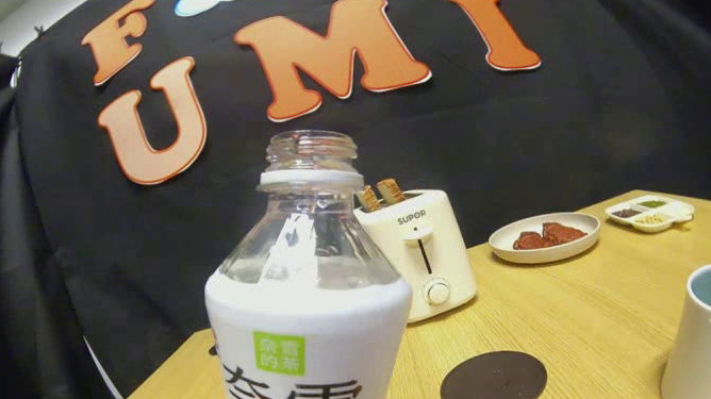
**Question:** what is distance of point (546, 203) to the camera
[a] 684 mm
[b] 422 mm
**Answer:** a

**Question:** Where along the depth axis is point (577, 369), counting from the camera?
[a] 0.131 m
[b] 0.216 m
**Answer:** b

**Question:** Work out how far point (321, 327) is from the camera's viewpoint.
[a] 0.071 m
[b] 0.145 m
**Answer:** a

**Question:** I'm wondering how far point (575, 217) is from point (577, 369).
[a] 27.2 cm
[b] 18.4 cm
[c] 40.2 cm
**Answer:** c

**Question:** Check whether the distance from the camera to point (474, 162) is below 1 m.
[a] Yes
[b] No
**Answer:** a

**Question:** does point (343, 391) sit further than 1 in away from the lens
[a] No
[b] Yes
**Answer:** b

